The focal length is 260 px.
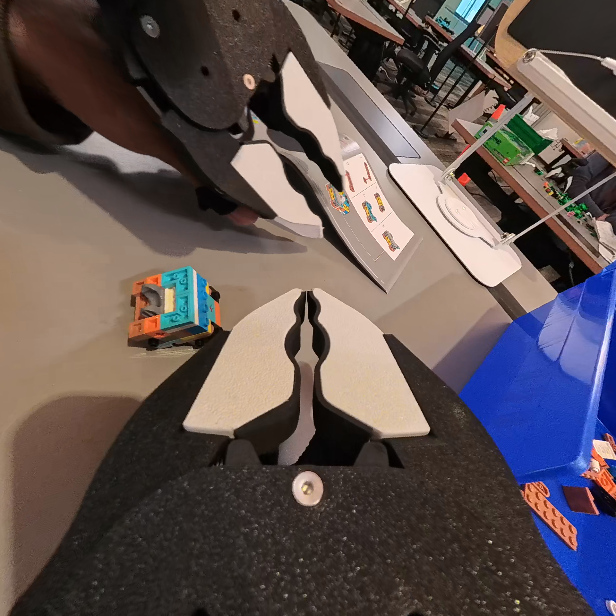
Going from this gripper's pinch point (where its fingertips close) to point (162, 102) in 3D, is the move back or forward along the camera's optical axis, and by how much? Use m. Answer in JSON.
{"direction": "back", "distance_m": 0.027}

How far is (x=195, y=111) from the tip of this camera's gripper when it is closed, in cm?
9.9

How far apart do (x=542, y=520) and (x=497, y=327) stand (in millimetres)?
179

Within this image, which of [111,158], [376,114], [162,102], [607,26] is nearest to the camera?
[162,102]

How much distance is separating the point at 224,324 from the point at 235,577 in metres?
0.137

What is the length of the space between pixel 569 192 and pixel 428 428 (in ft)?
7.394

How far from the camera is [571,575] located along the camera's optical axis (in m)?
0.177

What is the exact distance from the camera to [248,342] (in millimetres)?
91

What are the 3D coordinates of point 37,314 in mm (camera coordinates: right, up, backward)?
(-135, -3, -128)

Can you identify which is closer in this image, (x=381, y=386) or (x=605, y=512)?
(x=381, y=386)

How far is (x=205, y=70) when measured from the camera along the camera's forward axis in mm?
116

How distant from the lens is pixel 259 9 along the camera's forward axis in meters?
0.122

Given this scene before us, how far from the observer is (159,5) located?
98 mm

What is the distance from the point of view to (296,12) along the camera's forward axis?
582 mm

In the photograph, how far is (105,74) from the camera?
12.7 centimetres

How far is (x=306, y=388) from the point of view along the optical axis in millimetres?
168

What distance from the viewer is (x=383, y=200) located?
1.009 ft

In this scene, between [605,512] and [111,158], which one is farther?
[605,512]

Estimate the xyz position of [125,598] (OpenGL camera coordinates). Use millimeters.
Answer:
(-27, -42, -38)

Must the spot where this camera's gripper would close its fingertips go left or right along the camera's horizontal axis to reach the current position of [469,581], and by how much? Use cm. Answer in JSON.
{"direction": "right", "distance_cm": 2.5}

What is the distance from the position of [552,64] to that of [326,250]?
0.351m

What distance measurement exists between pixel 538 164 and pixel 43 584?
2.337 meters

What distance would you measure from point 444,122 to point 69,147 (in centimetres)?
550.8

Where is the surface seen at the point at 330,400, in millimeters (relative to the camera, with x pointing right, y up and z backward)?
(6, -26, -72)

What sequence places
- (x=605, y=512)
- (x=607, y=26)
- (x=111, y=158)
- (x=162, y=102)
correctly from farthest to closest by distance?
(x=607, y=26) > (x=605, y=512) > (x=111, y=158) > (x=162, y=102)

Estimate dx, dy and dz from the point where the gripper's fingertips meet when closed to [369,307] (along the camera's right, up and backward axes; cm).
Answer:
(5.4, -0.8, -8.3)
